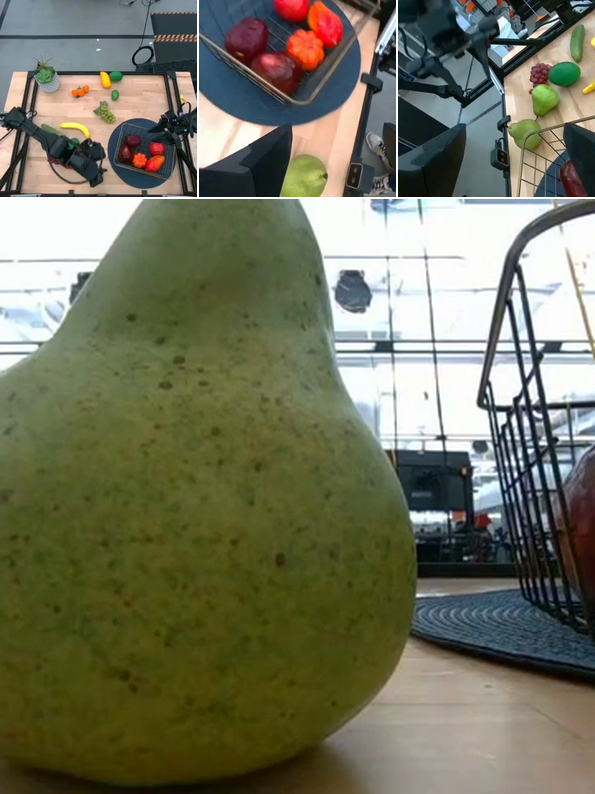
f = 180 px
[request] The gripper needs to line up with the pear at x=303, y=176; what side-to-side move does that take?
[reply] left 3.5 cm
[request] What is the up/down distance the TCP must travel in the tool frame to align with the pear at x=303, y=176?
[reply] down 13.2 cm
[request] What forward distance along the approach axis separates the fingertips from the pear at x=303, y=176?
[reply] approx. 10.2 cm
